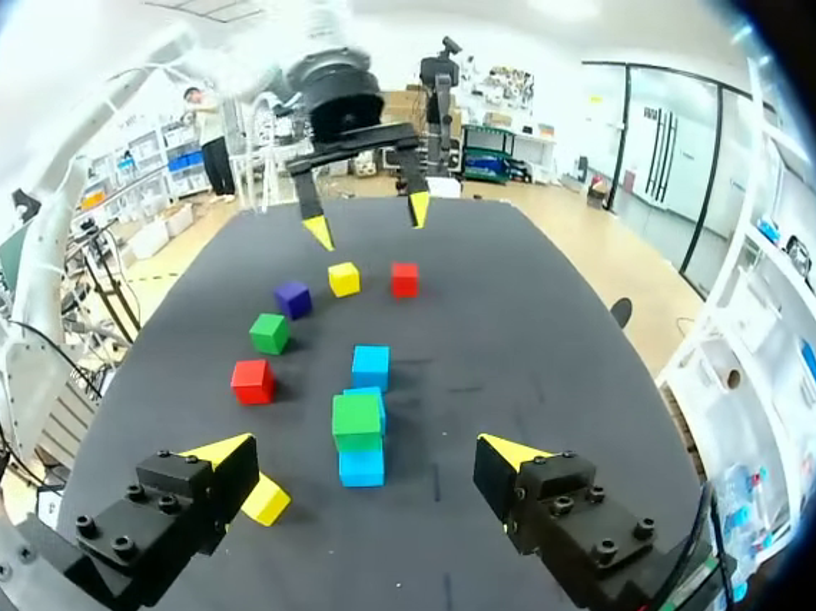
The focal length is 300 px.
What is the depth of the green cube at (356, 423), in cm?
18.8
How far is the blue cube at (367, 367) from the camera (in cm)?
25.0
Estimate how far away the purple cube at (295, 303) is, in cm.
36.0
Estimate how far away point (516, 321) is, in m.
0.338
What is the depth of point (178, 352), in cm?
30.9
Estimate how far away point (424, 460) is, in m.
0.222
